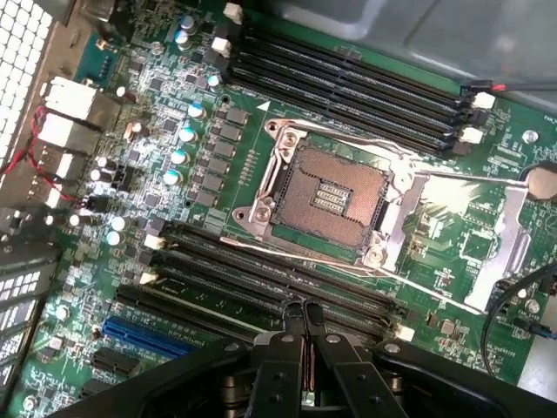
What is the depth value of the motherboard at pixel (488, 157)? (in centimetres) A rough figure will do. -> about 20 centimetres
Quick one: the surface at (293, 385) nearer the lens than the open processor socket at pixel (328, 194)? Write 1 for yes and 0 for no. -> 1
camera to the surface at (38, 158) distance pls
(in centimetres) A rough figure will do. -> about 19 centimetres
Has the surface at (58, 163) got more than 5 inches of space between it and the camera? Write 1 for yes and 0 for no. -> 1
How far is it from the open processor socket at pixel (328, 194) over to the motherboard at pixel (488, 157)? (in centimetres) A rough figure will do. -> about 10 centimetres
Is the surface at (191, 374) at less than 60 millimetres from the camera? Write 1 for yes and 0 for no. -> 0
